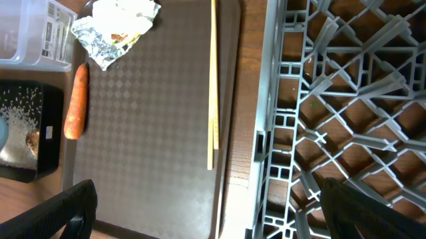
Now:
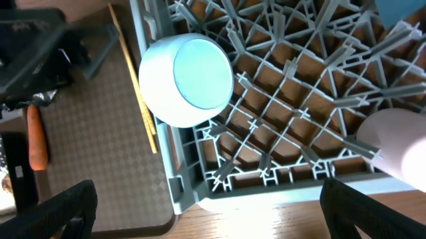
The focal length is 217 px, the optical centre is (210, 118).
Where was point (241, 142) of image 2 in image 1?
hidden
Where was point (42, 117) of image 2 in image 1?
[90, 82]
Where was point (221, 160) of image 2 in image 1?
[290, 209]
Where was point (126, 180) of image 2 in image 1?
[165, 185]
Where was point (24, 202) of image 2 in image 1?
[46, 166]
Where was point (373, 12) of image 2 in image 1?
out of view
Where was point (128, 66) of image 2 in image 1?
[211, 61]
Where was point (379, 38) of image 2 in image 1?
out of view
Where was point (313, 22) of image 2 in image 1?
out of view
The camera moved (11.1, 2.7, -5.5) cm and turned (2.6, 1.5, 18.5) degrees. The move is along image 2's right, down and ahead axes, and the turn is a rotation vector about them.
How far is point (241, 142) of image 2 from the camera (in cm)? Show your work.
Same point in image 1: hidden, so can't triangulate
Depth ≈ 30.4 cm
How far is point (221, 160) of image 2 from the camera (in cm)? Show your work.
Same point in image 1: (290, 209)
Lens distortion: small
With the camera's turn undone = (290, 209) rotated by (-2.6, -1.5, -18.5) degrees = (311, 190)
Parallax in x = 311 - 221 = 90 px
Pixels from centre = 311 - 210 = 101 px
Depth = (focal length * move right - pixels from centre * move ahead) / parallax = (217 * 11.1 - 101 * (-5.5)) / 90 = (2408.7 - (-555.5)) / 90 = 2964.2 / 90 = 32.9 cm
